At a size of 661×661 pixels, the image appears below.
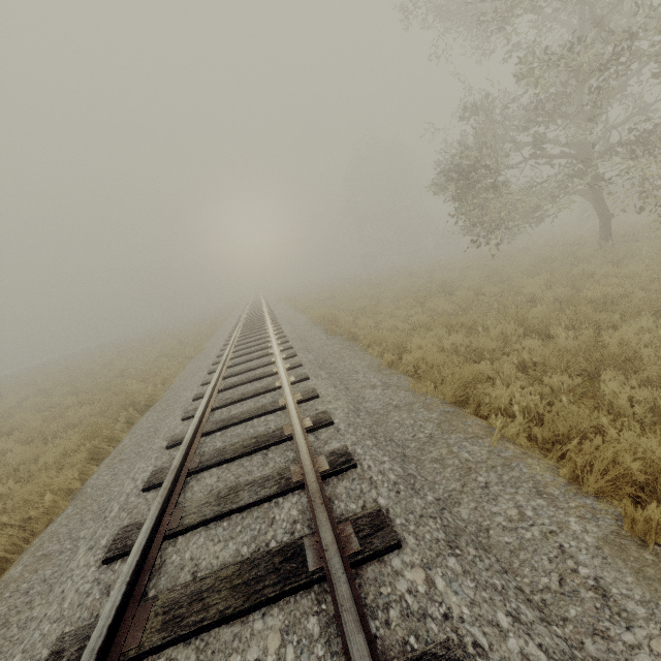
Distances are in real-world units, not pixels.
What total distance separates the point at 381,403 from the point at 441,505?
229 centimetres

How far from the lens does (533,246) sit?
21.1 meters

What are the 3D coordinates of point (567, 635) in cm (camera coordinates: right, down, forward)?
(128, 164, 178)

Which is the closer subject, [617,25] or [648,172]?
[648,172]

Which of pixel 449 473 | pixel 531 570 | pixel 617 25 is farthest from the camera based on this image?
pixel 617 25

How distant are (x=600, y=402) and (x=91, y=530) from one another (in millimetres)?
6439

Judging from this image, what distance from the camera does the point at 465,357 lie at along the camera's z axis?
6266mm

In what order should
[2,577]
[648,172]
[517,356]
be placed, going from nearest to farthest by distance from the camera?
[2,577]
[517,356]
[648,172]

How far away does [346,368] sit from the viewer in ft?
23.4

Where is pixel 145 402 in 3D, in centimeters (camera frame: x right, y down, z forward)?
(-498, 193, 888)

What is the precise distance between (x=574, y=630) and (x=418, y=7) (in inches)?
820

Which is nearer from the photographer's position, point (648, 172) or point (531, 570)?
point (531, 570)

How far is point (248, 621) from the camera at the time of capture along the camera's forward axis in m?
2.16

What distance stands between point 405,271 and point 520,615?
28517 mm

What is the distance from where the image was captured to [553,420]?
4.16m

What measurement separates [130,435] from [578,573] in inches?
287

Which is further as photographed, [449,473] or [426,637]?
[449,473]

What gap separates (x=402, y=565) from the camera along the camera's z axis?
225cm

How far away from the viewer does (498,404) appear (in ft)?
15.1

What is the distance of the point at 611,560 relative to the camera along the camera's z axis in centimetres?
210

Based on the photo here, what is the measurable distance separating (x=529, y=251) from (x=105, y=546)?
21711 mm

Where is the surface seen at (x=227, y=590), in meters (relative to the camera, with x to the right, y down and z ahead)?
(-0.73, 1.85, 2.36)

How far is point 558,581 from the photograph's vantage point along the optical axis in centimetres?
204
